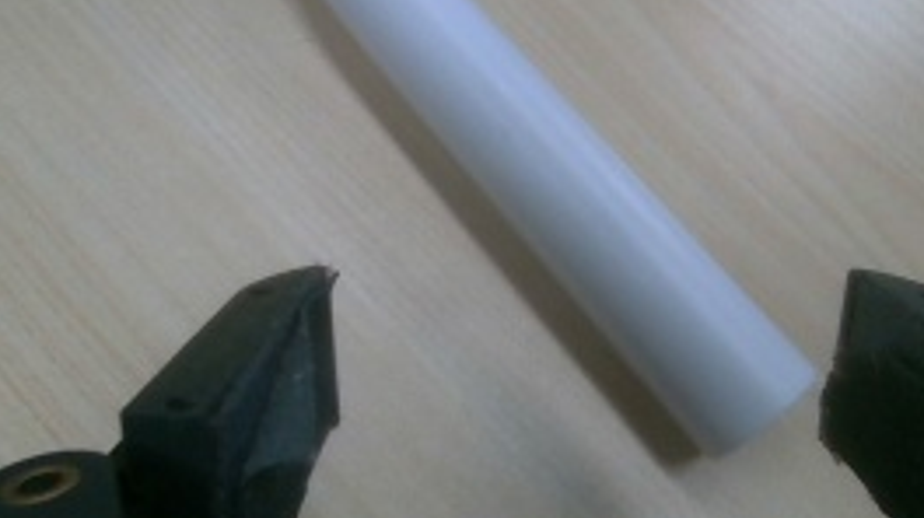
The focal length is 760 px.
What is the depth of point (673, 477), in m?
0.153
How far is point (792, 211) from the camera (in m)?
0.184
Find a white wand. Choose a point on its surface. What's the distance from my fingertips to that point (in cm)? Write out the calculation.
Where the fingertips would meet: at (573, 306), depth ≈ 11.2 cm
White wand: at (544, 166), depth ≈ 14.8 cm
Forward = object depth − fingertip depth = 14.8 − 11.2 = 3.6 cm
Right of the fingertips ≈ -0.3 cm
Down from the fingertips ≈ -2.5 cm
Straight-line distance = √(forward² + right² + down²) = √(3.6² + (-0.3)² + (-2.5)²) = 4.4 cm
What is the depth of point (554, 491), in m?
0.147
